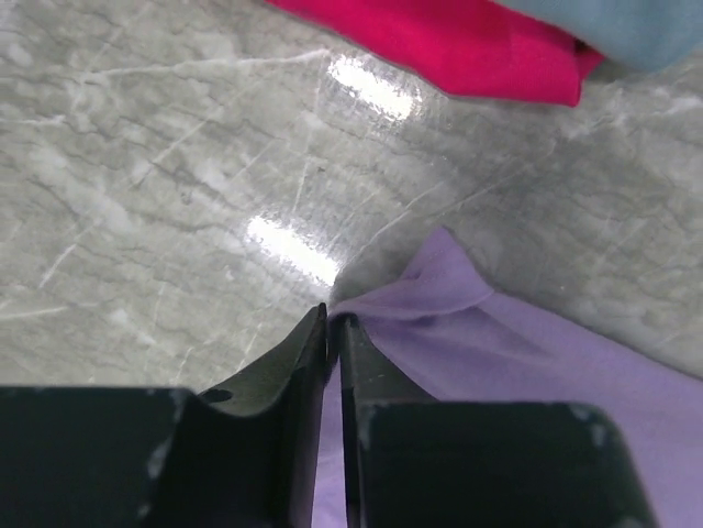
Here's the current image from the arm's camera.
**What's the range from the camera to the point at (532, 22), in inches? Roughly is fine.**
Approx. 4in

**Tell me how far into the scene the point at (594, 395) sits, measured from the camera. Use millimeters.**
Approx. 149mm

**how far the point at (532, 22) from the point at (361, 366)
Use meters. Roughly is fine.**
Approx. 0.09m

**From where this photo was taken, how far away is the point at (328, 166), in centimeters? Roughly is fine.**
Approx. 15cm

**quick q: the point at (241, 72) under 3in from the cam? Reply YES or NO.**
NO

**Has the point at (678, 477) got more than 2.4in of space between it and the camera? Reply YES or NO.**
YES

